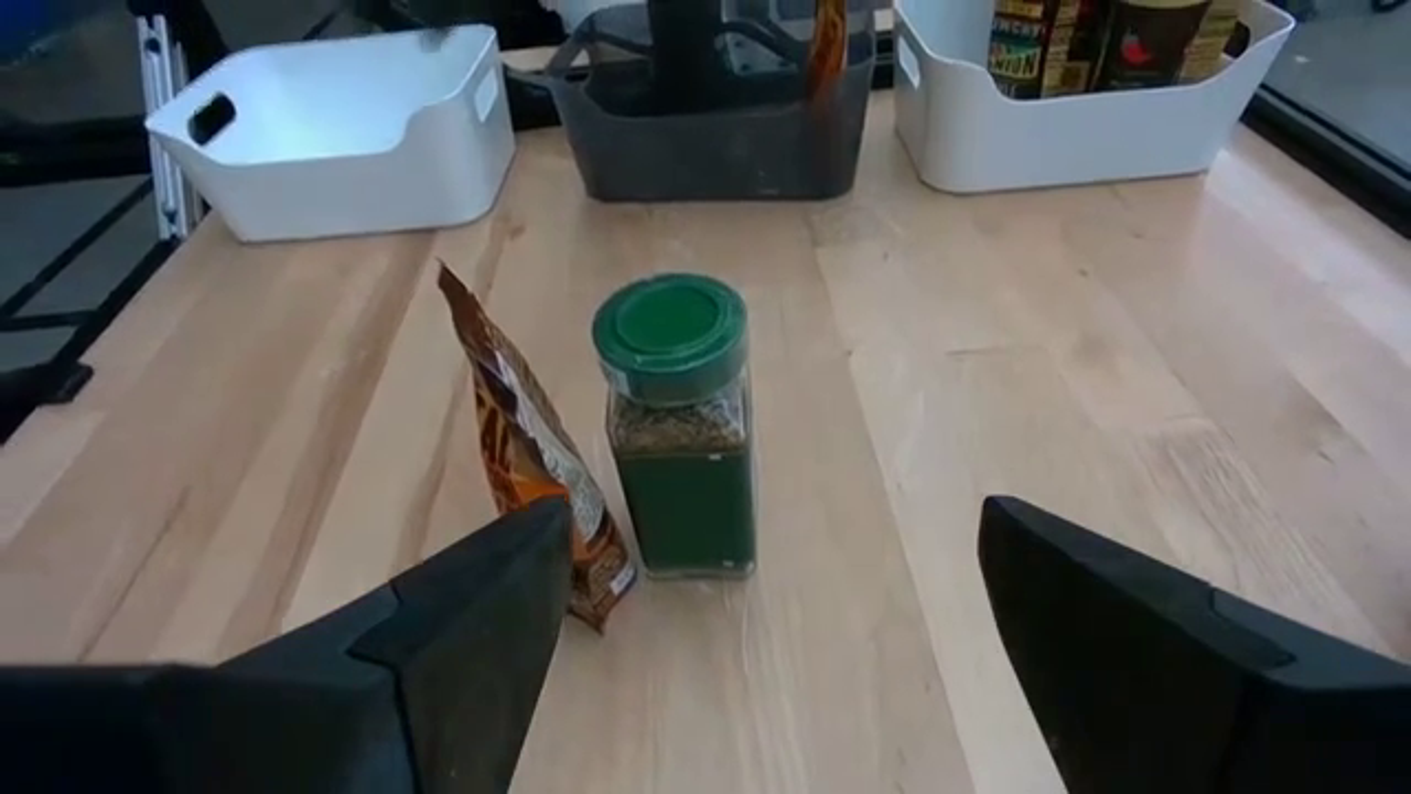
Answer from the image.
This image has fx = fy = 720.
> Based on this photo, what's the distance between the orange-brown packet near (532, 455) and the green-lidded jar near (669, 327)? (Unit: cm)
~5.2 cm
